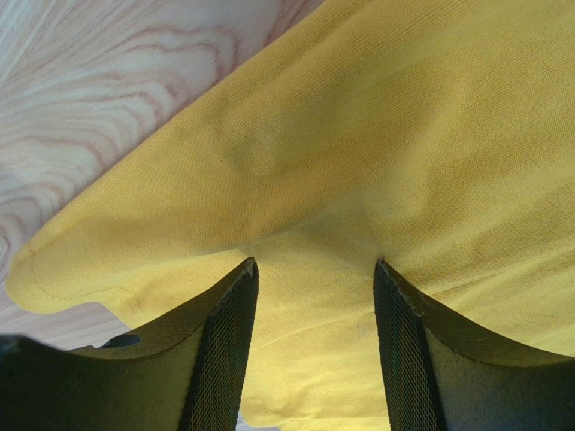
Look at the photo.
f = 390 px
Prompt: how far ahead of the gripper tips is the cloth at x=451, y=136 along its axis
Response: 0.005 metres

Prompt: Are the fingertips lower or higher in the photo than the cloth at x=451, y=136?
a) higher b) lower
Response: b

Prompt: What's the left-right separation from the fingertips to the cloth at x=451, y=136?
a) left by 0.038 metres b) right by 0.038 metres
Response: b

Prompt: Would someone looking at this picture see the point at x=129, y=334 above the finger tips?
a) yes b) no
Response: b

